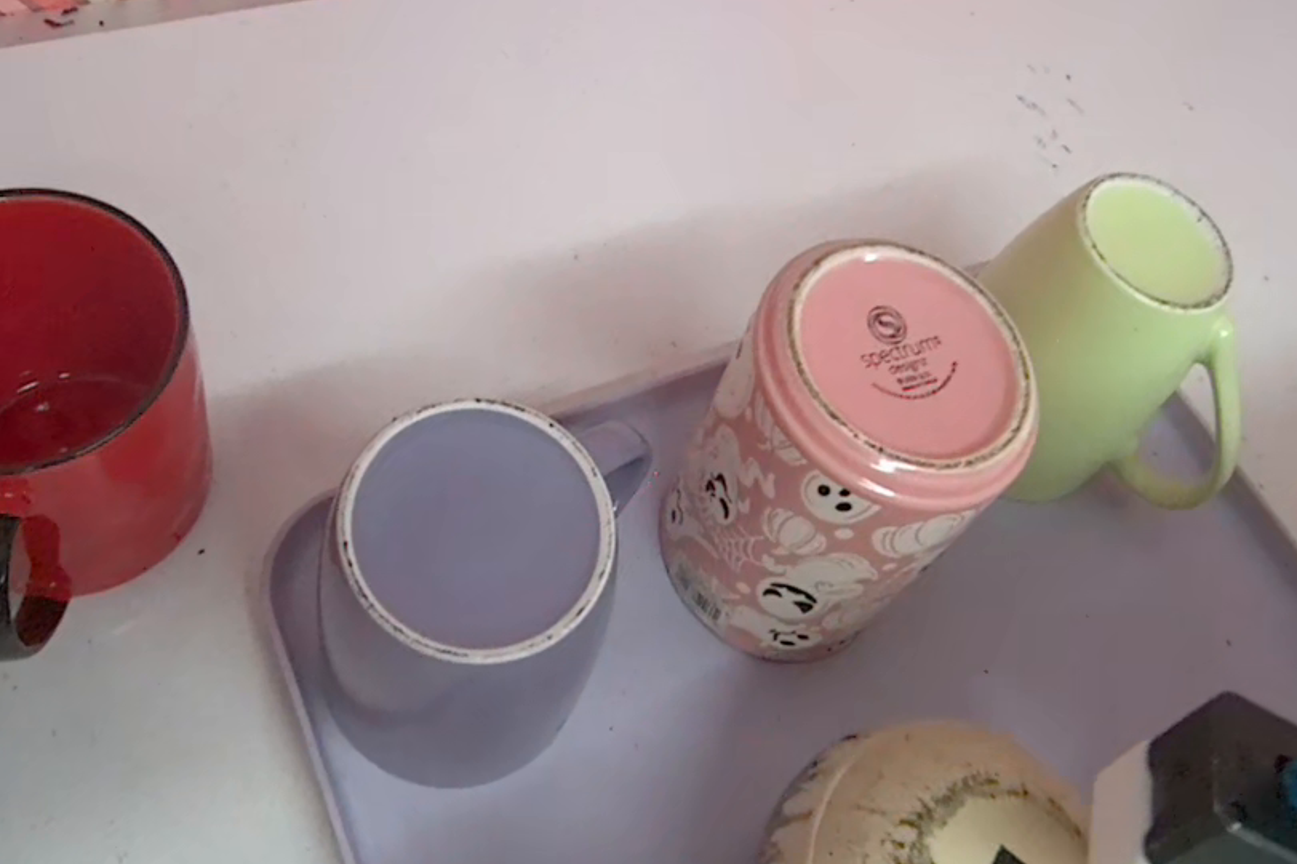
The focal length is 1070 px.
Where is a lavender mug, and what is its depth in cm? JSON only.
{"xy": [474, 516], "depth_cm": 28.7}
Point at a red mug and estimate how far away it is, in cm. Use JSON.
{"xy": [5, 349], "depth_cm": 34.4}
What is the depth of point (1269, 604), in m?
0.43
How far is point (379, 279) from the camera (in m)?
0.43
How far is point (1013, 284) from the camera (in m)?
0.39
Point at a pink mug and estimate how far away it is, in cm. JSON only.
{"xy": [869, 423], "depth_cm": 29.0}
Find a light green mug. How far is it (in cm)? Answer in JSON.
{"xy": [1113, 276], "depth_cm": 35.5}
